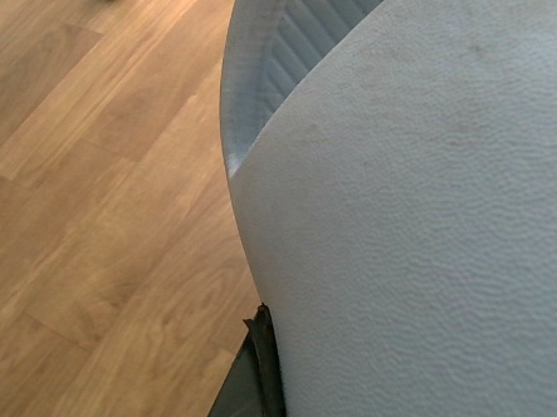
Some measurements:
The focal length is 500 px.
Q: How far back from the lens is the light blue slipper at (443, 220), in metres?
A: 0.061 metres.
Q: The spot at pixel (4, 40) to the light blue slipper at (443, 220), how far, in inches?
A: 41.8 inches.
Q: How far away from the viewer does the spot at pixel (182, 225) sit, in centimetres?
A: 65.5 centimetres.
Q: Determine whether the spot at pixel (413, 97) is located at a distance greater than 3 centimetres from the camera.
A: Yes.
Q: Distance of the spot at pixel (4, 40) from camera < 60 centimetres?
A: No.
